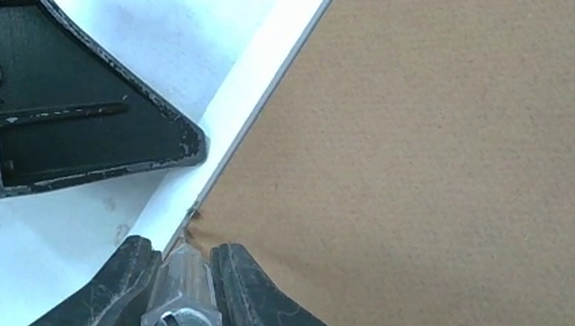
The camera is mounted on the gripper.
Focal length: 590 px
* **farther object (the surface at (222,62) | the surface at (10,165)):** the surface at (222,62)
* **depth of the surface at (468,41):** 21.5 cm
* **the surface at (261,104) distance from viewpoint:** 22.8 cm
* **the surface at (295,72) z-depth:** 22.8 cm
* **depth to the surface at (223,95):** 23.2 cm
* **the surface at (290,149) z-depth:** 22.1 cm
